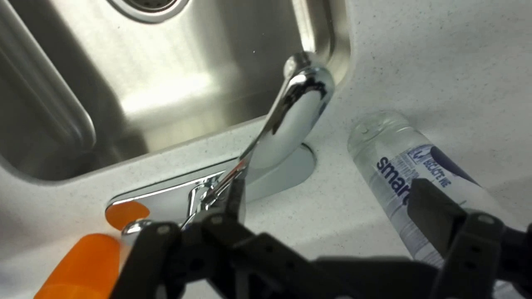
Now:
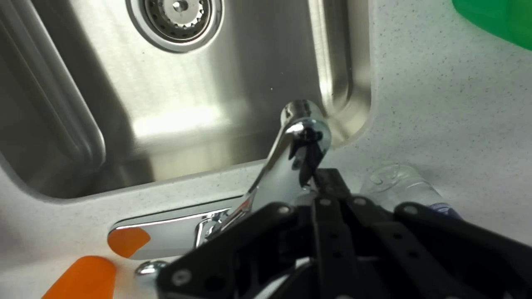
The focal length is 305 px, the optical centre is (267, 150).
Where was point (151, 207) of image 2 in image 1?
[144, 179]
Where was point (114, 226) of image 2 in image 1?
[111, 202]
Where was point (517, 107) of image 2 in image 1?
[499, 39]
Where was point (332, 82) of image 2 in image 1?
[314, 38]
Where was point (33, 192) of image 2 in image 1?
[26, 176]
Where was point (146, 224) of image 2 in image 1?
[140, 197]
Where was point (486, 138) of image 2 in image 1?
[470, 76]
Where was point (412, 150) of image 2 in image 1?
[397, 96]
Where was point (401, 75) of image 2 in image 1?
[377, 17]
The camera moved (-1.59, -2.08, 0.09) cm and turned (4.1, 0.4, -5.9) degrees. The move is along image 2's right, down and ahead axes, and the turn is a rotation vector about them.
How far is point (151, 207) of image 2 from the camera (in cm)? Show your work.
In image 1: (144, 179)
Lens distortion: small
Corrected for the turn = (144, 179) rotated by (-4.1, -0.4, 5.9) degrees = (137, 188)
Parallax in y = 188 - 207 = -19 px
Pixels from centre = 188 - 150 = 38 px
Depth = (focal length * move down - pixels from centre * move ahead) / parallax = (305 * (-2.08) - 38 * 0.09) / (-19) = (-634.4 - 3.42) / (-19) = -637.82 / (-19) = 33.6 cm
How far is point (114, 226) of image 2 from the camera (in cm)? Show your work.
In image 1: (111, 202)
Lens distortion: small
Corrected for the turn = (111, 202) rotated by (-4.1, -0.4, 5.9) degrees = (101, 208)
Parallax in y = 208 - 226 = -18 px
Pixels from centre = 208 - 150 = 58 px
Depth = (focal length * move down - pixels from centre * move ahead) / parallax = (305 * (-2.08) - 58 * 0.09) / (-18) = (-634.4 - 5.22) / (-18) = -639.62 / (-18) = 35.5 cm
